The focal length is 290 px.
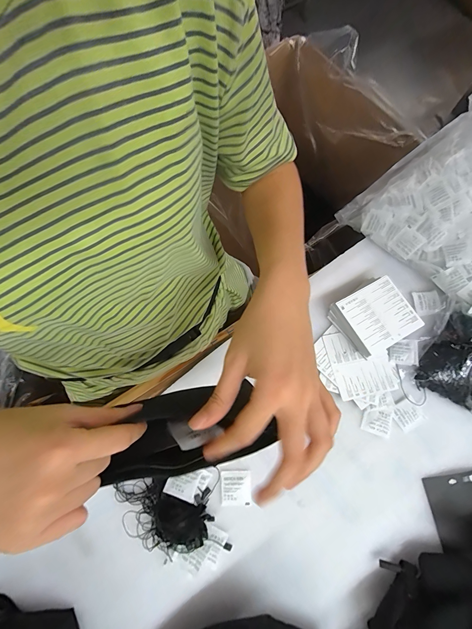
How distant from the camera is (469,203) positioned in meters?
0.437

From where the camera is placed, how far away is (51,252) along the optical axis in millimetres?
206

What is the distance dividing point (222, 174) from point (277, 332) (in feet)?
0.724

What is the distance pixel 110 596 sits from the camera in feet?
1.138

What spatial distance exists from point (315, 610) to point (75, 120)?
1.784 ft

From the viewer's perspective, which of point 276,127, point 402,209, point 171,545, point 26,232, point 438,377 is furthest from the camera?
point 402,209

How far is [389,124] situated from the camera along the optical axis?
31.40 inches

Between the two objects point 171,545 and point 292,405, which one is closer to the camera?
point 292,405

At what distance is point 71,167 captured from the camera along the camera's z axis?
184 millimetres

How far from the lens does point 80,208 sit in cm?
20.0

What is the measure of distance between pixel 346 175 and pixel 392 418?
2.600 ft

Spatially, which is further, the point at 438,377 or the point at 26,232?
the point at 438,377

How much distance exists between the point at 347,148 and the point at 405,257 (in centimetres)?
60.8

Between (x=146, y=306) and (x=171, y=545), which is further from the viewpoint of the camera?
(x=171, y=545)

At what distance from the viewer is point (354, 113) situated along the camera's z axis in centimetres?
85.3

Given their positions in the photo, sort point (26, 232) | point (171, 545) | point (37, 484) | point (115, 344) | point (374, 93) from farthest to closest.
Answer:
point (374, 93), point (171, 545), point (115, 344), point (26, 232), point (37, 484)

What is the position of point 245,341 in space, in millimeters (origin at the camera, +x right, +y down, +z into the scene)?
(7, 20, 215)

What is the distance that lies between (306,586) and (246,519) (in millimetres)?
102

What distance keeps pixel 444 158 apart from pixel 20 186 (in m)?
0.601

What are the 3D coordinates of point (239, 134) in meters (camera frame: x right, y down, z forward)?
(0.003, -0.164, 0.261)

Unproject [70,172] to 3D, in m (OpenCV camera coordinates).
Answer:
(-0.107, -0.092, 0.186)

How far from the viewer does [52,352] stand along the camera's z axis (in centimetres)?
28.1

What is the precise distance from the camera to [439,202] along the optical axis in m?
0.453
